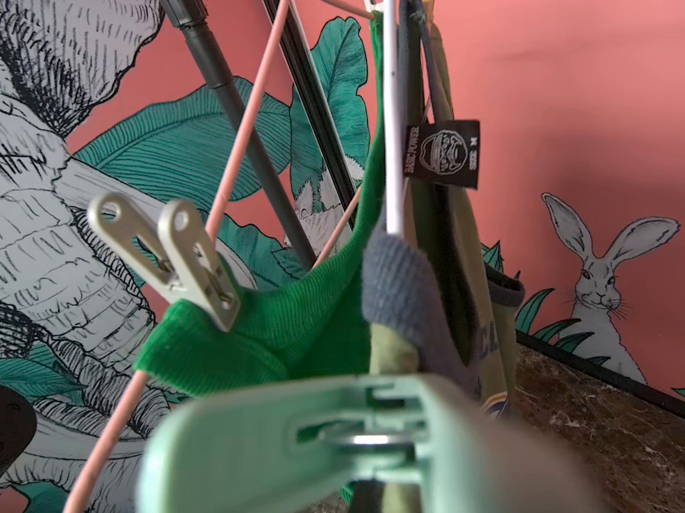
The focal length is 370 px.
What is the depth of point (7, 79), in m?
0.437
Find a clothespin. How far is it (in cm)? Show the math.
Position in the image: (185, 273)
Endpoints: (146, 281), (202, 222)
Size in pixels = sqrt((202 - 146)^2 + (281 - 222)^2) = 81 px
Physical size ≈ 2.8 cm
Distance = focal length * physical size / size in pixels = 370 * 2.8 / 81 = 12.8 cm
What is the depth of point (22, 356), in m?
0.504
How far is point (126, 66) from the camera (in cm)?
51.6
